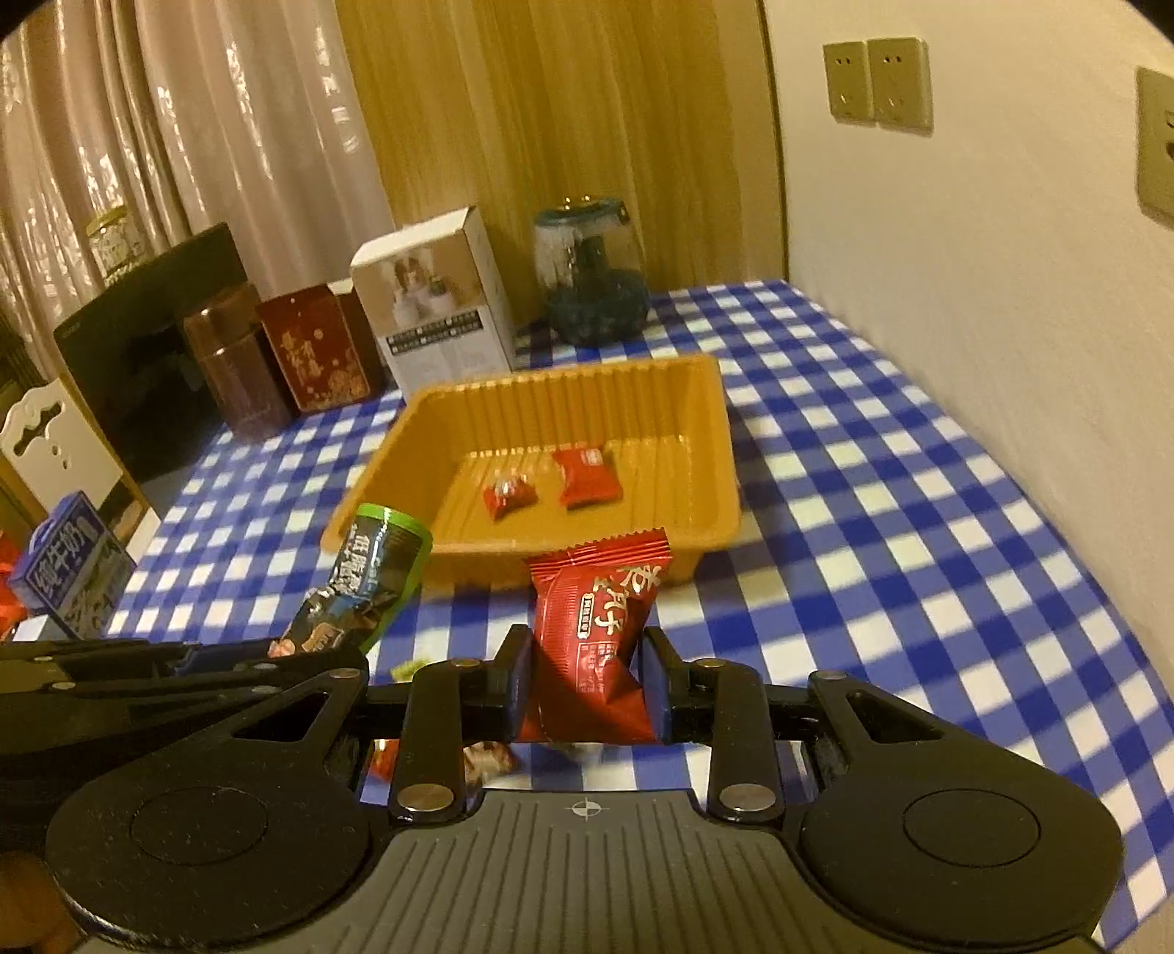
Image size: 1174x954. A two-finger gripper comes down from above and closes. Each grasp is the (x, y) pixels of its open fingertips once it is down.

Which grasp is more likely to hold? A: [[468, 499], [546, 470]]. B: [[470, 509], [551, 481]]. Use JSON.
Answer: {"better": "B", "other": "slips"}

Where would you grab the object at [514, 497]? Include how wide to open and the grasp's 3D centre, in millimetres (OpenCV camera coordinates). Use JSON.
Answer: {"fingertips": [[491, 478], [528, 517]], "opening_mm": 66, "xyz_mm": [-63, -9, 438]}

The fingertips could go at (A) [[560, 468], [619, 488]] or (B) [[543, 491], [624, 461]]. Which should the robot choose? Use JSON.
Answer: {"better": "B", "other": "finger_hits_object"}

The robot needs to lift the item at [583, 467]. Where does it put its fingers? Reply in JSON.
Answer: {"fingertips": [[552, 487], [625, 469]]}

